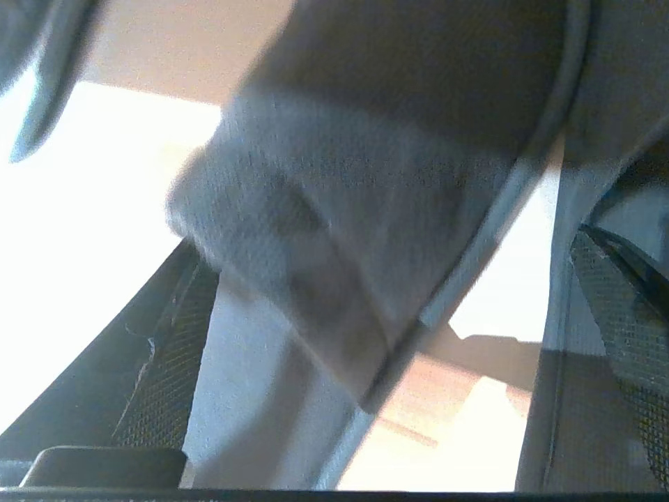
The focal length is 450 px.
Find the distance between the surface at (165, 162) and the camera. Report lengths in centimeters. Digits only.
20.2
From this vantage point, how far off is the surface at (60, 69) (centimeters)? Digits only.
23.2
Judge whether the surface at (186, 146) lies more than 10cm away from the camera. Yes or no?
yes
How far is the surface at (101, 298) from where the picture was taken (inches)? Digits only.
12.0
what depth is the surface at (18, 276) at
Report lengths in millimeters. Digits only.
340
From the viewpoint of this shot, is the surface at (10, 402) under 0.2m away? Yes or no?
no
